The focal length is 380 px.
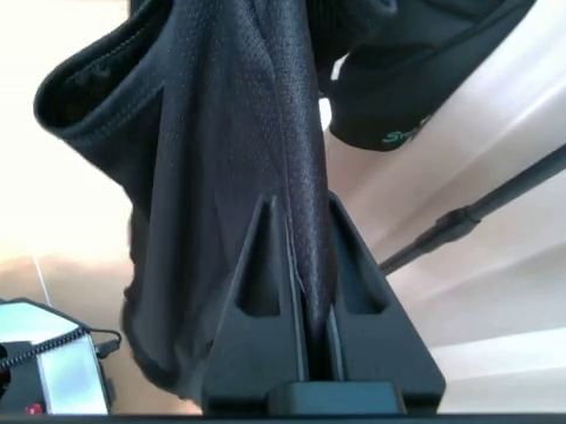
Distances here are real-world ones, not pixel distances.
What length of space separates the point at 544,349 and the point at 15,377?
3.210 feet

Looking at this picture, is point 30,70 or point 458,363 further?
point 30,70

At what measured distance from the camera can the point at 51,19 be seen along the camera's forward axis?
4.310 ft

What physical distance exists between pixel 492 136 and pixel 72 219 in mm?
1041

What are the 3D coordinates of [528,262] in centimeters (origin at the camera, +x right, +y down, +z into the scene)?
(44.6, 9.1, 70.2)

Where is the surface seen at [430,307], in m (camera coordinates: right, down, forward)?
(0.363, 0.236, 0.944)

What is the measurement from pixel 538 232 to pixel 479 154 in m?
0.167

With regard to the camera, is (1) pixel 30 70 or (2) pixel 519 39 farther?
(1) pixel 30 70

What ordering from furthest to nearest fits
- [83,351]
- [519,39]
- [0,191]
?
[0,191] → [83,351] → [519,39]

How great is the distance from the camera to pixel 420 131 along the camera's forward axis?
762 mm

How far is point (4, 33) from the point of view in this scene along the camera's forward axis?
122.4 cm

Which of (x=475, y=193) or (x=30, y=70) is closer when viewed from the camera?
(x=475, y=193)

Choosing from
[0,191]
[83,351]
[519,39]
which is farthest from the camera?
[0,191]

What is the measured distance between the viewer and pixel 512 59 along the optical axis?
1.915 feet

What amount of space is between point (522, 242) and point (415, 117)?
0.296 metres

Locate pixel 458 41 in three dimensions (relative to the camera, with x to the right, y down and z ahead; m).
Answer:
(0.249, -0.243, 0.546)

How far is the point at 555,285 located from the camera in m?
0.660

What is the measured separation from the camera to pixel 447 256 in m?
0.826

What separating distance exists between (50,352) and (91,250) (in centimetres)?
36.2

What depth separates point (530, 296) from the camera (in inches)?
27.69

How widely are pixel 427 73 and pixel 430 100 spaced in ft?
0.226

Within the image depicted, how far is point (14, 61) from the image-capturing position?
1190mm

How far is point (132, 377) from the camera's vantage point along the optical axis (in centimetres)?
93.2
